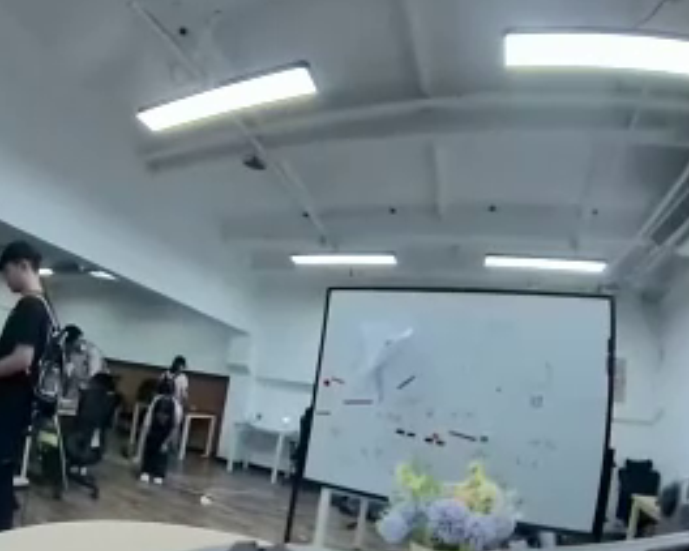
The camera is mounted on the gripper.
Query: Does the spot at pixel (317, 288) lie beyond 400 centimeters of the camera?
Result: yes
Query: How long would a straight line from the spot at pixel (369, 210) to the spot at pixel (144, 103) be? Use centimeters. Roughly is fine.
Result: 251 centimeters
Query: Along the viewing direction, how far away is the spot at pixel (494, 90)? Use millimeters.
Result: 2849 millimeters
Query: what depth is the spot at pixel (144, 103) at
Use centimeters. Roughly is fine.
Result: 308 centimeters
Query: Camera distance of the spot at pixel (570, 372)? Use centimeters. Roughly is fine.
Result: 137 centimeters
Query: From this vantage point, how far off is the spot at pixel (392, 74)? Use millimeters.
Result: 2854 millimeters
